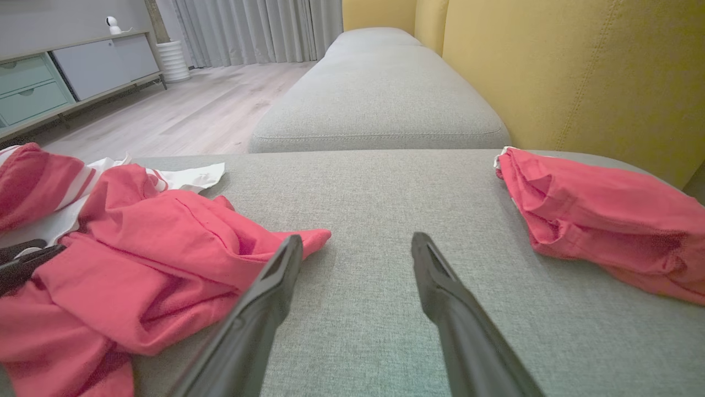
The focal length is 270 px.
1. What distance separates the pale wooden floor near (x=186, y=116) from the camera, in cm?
about 183cm
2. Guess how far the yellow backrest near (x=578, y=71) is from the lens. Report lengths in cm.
about 42cm
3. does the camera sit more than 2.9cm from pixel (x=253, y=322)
yes
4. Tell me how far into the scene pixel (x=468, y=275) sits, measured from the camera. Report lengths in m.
about 0.19m
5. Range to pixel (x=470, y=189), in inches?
about 11in
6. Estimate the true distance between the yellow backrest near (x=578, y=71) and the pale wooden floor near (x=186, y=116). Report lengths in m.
about 2.11m
